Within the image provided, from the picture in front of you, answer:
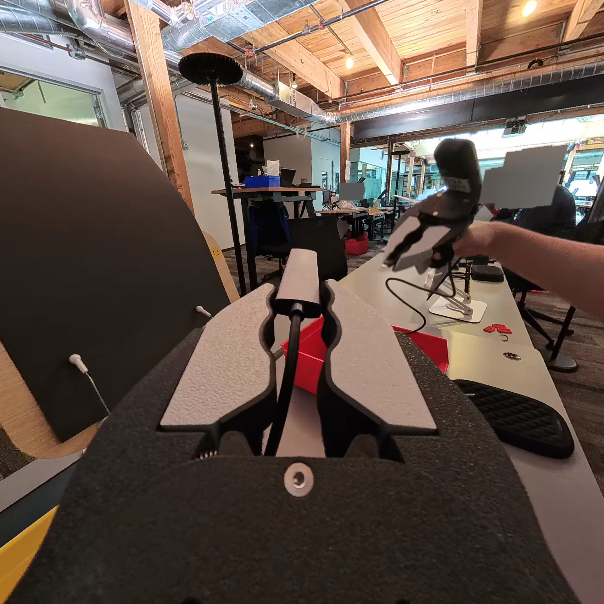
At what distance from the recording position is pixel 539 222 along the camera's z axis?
172.5 cm

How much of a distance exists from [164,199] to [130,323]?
23.0 cm

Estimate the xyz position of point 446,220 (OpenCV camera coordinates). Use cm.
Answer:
(20.4, -11.5, 35.7)

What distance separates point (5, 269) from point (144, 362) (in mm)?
176

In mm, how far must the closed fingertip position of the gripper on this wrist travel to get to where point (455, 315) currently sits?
973

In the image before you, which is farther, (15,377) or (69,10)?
(69,10)

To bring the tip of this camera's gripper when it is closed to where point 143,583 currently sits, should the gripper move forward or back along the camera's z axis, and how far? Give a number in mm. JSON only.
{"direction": "back", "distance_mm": 106}

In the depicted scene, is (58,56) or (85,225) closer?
(85,225)

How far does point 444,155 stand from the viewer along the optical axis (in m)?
0.32

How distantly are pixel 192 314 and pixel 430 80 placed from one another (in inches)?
254.15

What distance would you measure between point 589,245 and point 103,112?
4.64m

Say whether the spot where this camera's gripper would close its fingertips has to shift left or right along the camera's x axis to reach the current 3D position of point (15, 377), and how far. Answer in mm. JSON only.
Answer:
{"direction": "left", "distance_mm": 296}

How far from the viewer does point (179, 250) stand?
1.428 ft

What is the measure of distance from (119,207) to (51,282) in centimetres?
15.1

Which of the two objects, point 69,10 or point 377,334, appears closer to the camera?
point 377,334

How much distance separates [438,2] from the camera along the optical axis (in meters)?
3.38

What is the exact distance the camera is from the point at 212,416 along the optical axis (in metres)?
0.06

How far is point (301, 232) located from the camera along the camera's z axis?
63.49 inches

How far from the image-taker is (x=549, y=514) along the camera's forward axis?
32.5 centimetres

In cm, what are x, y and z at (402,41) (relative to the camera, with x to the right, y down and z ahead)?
(165.6, -431.4, 418.9)

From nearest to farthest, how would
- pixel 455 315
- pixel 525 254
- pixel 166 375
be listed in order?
1. pixel 166 375
2. pixel 525 254
3. pixel 455 315

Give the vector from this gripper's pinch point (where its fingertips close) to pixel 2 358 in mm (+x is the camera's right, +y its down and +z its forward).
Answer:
(-304, 66, 114)

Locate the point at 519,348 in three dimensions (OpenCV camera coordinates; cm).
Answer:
(57.8, 12.3, 67.4)

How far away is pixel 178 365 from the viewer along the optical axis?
7.8 centimetres

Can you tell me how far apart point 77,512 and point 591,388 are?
7.605ft

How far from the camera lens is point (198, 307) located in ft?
1.41

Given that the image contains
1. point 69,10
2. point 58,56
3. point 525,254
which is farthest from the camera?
point 58,56
